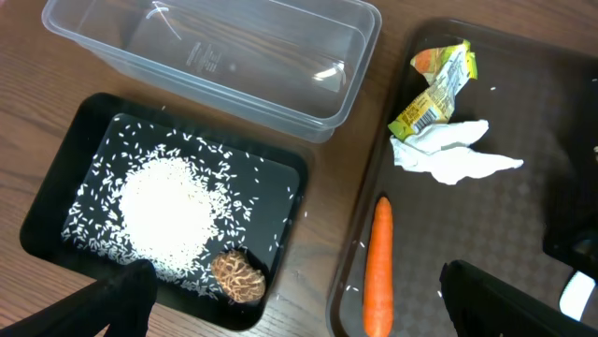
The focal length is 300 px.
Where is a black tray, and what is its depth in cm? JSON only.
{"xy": [474, 221], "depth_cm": 34.0}
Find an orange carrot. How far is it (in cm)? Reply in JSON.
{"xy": [378, 312], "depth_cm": 30.0}
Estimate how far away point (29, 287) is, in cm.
34.4
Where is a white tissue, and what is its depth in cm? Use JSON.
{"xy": [434, 153], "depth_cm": 32.6}
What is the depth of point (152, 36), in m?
0.401
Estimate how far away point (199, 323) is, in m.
0.327
